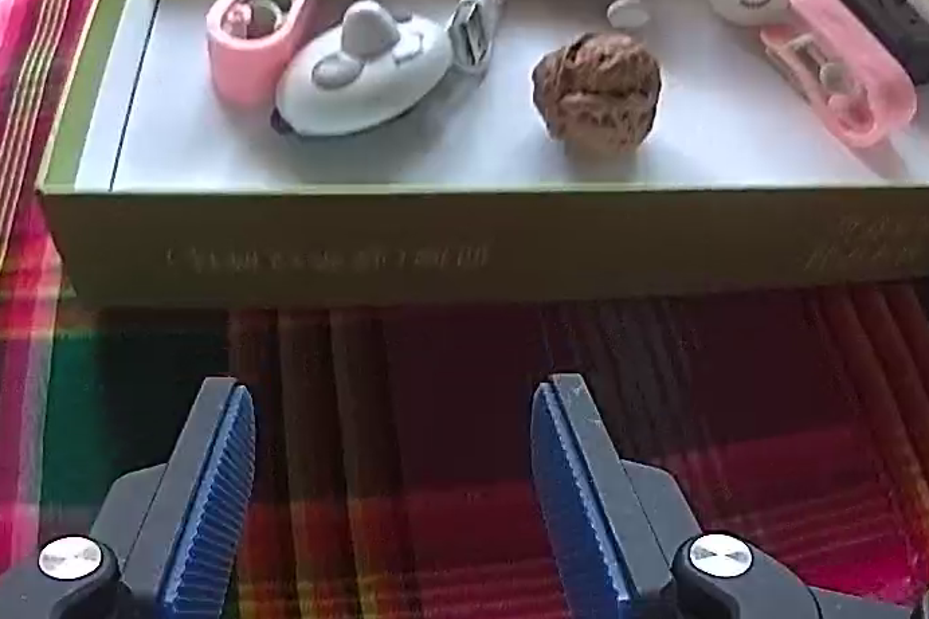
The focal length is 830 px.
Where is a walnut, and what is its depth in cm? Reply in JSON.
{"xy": [594, 91], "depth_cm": 17.5}
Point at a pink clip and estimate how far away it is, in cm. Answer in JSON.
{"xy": [862, 97], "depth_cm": 19.5}
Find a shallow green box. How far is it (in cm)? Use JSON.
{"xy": [176, 200], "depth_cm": 13.6}
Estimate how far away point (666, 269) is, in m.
0.16
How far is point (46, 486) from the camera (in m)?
0.14
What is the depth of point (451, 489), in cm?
14.2
